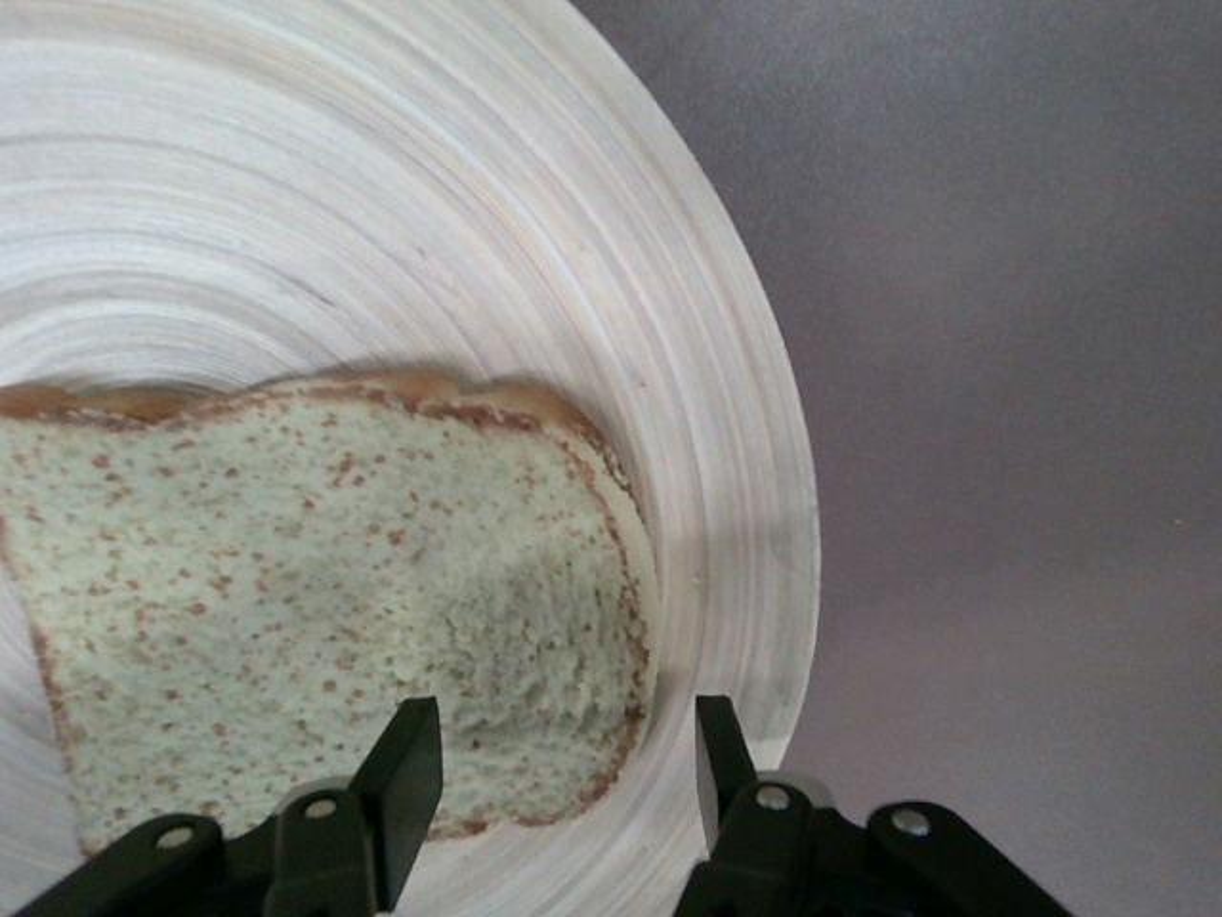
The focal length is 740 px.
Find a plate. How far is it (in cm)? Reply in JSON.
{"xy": [252, 191], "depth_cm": 14.7}
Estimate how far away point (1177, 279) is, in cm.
18.2
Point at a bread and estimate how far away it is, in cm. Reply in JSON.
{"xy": [252, 568], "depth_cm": 16.1}
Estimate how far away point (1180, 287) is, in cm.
18.3
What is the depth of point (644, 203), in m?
0.137
